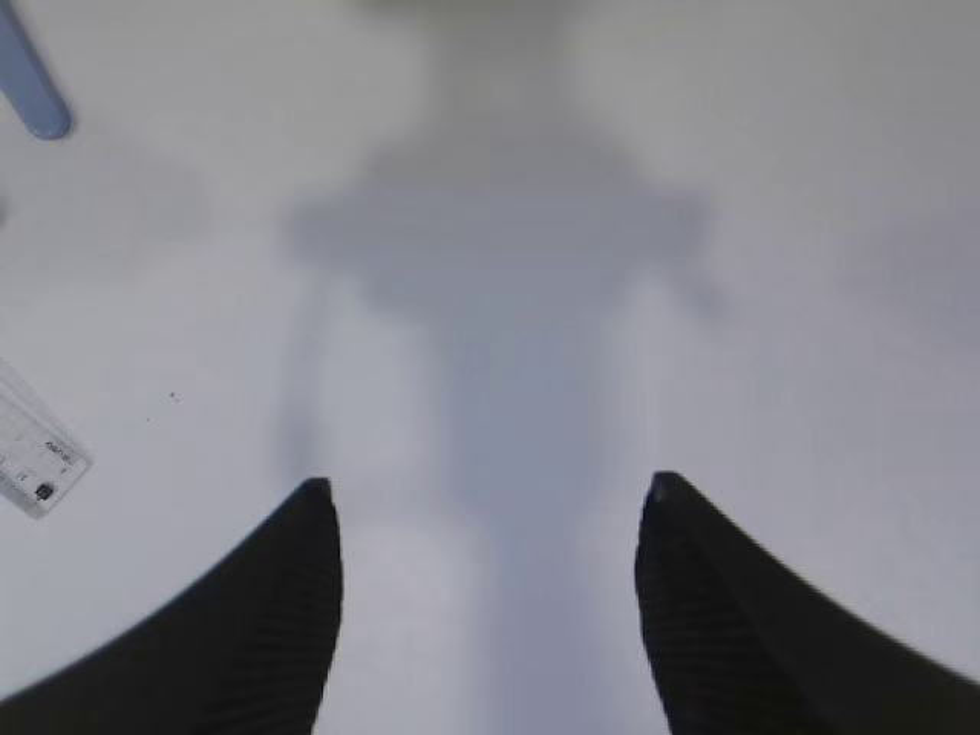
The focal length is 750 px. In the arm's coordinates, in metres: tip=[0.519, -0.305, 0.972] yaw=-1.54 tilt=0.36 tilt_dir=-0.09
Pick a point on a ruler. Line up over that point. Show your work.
Ruler: at (42, 463)
Going straight down, the gripper lands at: (456, 373)
Error right in the image ≈ -0.159 m
Error up in the image ≈ -0.032 m
Image right, in the arm's axes = (cos(yaw), sin(yaw)) = (cos(-1.54), sin(-1.54)) = (0.031, -1.000)
Image up, in the arm's axes = (-sin(yaw), cos(yaw)) = (1.000, 0.031)
Move = error right × image right + error up × image up = -0.159 × (0.031, -1.000) + (-0.032) × (1.000, 0.031) = (-0.037, 0.158) m
Target = tip + move = (0.519, -0.305) + (-0.037, 0.158) = (0.482, -0.147) m
Length of the move = √((-0.037)² + 0.158²) = 0.162 m
Lined up to begin with (within 0.02 m)? 0.162 ≥ 0.02, so no
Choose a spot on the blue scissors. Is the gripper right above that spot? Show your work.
Blue scissors: at (28, 88)
Going straight down, the gripper lands at: (456, 373)
Error right in the image ≈ -0.163 m
Error up in the image ≈ 0.110 m
Image right, in the arm's axes = (cos(yaw), sin(yaw)) = (cos(-1.54), sin(-1.54)) = (0.031, -1.000)
Image up, in the arm's axes = (-sin(yaw), cos(yaw)) = (1.000, 0.031)
Move = error right × image right + error up × image up = -0.163 × (0.031, -1.000) + 0.110 × (1.000, 0.031) = (0.105, 0.166) m
Target = tip + move = (0.519, -0.305) + (0.105, 0.166) = (0.624, -0.139) m
Length of the move = √(0.105² + 0.166²) = 0.196 m
Lined up (within 0.02 m)? 0.196 ≥ 0.02, so no
